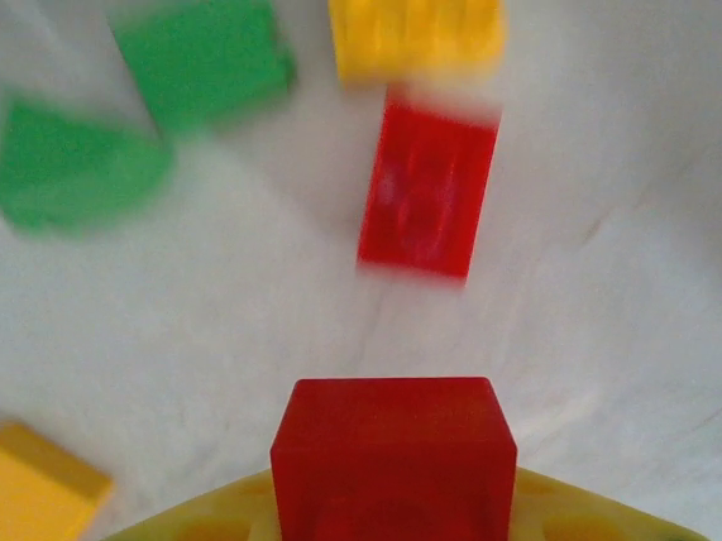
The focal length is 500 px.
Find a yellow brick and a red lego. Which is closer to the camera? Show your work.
Yellow brick: pixel (417, 38), depth ~ 13.3 cm
Red lego: pixel (395, 472), depth ~ 5.9 cm
Depths: 5.9 < 13.3
Answer: red lego
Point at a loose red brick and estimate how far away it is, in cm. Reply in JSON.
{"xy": [430, 190], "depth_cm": 13.6}
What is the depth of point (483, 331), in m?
0.167
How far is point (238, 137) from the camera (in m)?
0.152
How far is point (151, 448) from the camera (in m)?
0.162
